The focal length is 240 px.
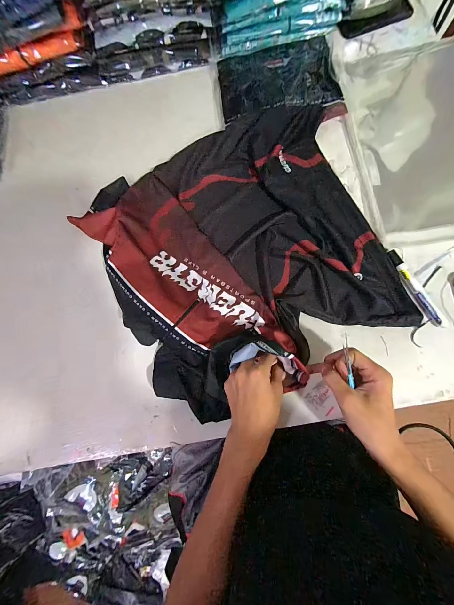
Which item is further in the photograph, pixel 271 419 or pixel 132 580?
pixel 132 580

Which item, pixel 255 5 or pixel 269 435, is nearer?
pixel 269 435

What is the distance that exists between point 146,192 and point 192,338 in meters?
0.288

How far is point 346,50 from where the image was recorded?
0.469 metres

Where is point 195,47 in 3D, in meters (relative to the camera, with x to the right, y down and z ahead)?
(-0.061, -0.500, 0.466)

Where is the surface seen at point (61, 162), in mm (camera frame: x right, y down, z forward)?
(-351, -298, 510)

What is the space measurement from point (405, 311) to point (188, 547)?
1.437 ft

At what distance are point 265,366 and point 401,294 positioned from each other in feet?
0.839

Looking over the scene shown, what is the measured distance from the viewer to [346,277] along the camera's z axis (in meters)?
0.390

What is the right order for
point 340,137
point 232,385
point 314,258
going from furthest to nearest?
point 340,137 → point 314,258 → point 232,385

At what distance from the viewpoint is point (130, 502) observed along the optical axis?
0.940m

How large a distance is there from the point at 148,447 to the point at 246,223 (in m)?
0.408

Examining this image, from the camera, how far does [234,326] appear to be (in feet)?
1.309

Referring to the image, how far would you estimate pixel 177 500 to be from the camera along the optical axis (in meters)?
0.453

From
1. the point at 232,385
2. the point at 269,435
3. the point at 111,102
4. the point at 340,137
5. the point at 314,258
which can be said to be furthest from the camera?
the point at 111,102

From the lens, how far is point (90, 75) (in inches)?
19.27

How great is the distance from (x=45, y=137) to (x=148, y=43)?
11.14 inches

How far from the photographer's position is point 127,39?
0.450 metres

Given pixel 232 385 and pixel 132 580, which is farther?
pixel 132 580

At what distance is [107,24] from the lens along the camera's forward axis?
1.410 ft

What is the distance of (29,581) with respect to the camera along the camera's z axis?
103.7cm

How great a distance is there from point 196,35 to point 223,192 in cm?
31.1

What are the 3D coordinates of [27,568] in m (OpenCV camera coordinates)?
(-0.857, 1.142, 1.041)
